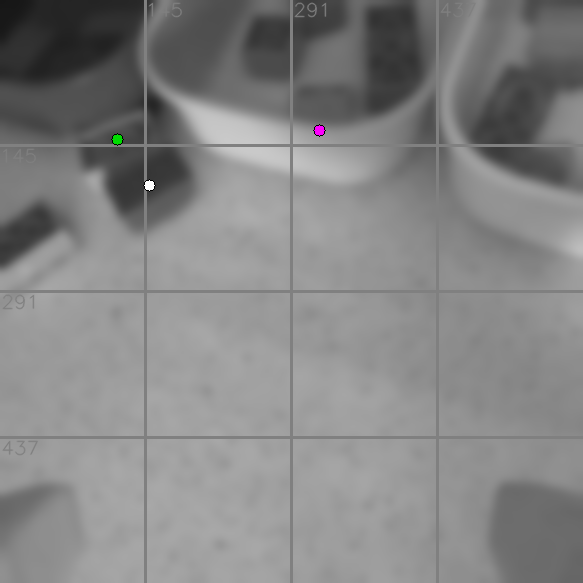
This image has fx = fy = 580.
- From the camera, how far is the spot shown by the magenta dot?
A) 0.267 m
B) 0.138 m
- A)
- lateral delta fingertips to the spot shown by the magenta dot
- Right: 0.018 m.
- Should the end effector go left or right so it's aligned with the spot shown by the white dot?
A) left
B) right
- A)
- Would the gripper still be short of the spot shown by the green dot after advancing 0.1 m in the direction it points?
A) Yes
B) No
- A)
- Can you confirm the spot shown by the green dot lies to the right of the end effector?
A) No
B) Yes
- A)
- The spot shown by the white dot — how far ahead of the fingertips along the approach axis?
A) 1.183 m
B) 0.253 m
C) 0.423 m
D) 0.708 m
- B)
